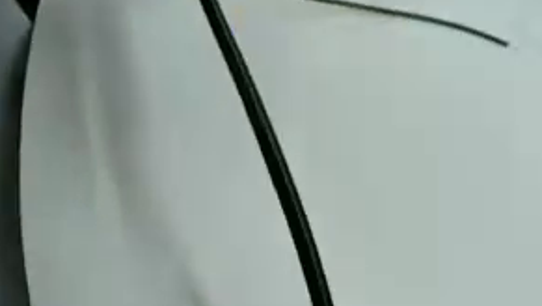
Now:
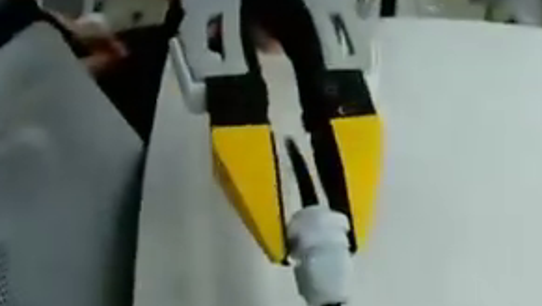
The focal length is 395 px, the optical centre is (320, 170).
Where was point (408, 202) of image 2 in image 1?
[260, 20]
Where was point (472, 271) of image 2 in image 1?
[319, 58]
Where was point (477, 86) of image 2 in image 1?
out of view
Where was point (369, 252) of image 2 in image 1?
hidden
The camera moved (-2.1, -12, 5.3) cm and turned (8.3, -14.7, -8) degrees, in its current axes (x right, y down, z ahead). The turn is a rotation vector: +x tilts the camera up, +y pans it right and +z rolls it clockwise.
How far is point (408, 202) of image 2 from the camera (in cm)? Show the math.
Same point in image 1: (260, 20)
Lens distortion: too large to triangulate
Depth by eye ~ 33.1 cm
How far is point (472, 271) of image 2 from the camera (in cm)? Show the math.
Same point in image 1: (319, 58)
Lens distortion: too large to triangulate
Depth by eye ~ 28.2 cm
